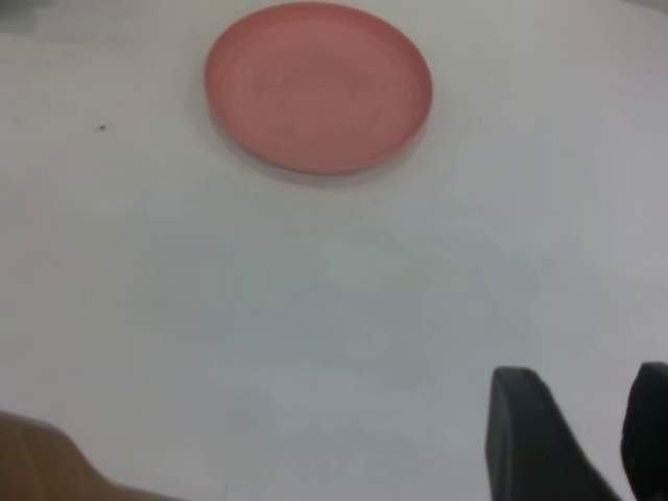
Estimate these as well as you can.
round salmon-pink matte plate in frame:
yes
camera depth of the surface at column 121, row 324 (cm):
45.4
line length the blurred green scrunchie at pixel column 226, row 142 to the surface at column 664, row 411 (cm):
not visible
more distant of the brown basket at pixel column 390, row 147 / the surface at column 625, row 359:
not visible
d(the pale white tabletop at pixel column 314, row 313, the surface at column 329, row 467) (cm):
11.0
